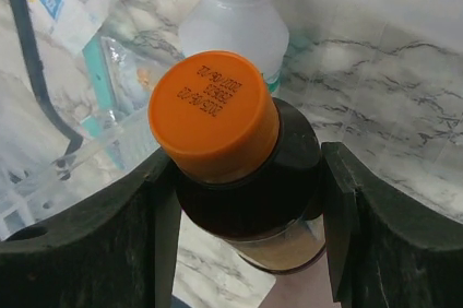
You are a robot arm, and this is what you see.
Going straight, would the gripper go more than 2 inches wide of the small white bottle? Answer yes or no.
No.

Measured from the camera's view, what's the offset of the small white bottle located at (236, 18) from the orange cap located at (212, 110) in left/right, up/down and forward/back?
Right by 0.0 inches, up by 1.2 inches, forward by 2.4 inches.

